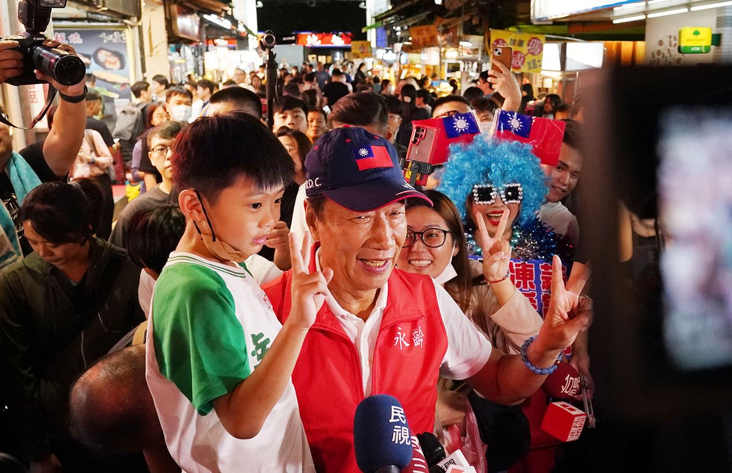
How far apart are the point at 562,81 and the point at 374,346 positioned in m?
12.9

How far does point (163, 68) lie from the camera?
14.9 m

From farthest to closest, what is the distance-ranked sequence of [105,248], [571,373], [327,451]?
[105,248]
[571,373]
[327,451]

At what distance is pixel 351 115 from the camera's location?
390 centimetres

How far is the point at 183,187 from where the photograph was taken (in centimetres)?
149

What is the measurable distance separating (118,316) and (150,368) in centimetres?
142

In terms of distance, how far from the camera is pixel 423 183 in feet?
11.3

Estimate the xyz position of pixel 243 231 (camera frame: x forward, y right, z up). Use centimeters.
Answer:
(145, -29, 1)

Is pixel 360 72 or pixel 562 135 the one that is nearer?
pixel 562 135

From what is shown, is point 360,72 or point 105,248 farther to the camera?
point 360,72

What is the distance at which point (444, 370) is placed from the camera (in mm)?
1958

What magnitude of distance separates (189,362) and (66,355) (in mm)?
1616

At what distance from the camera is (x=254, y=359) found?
1413 millimetres

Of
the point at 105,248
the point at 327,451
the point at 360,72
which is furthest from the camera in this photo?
the point at 360,72

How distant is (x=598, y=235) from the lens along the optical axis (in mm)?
931

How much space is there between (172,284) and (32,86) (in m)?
4.63

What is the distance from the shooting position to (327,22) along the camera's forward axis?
182 feet

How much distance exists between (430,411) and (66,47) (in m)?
1.92

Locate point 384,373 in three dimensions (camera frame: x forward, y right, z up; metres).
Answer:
(1.69, 0.05, -0.37)

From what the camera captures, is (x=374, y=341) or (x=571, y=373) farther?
(x=571, y=373)

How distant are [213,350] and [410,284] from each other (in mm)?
778

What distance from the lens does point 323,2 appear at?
173ft

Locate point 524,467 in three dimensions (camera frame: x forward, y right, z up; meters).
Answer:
(2.62, 0.67, -0.97)
